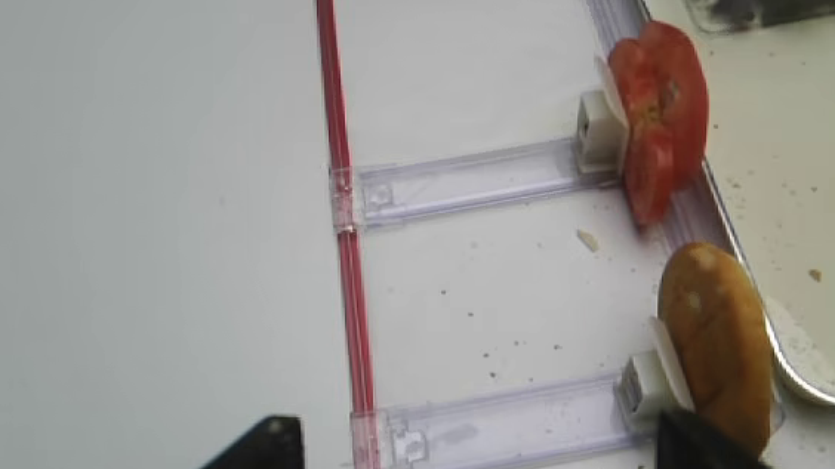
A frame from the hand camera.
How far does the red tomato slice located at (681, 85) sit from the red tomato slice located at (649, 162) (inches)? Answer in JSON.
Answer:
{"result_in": 1.5}
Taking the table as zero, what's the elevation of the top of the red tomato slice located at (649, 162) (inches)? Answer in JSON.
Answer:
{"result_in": 2.1}
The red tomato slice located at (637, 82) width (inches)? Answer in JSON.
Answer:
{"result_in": 0.7}
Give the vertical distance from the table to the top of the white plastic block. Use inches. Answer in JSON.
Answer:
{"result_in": 1.7}
